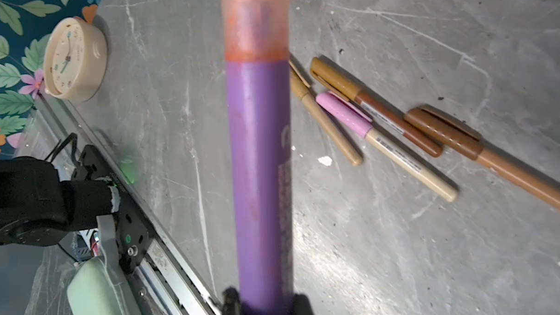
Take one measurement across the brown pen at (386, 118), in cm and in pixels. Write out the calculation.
Real size ≈ 13.3 cm
Opposite edges: (311, 63), (438, 156)
Apparent size = √((438 - 311)² + (156 - 63)²) = 157 px
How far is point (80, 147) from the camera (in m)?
0.517
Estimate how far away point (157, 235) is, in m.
0.407
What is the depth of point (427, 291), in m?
0.244
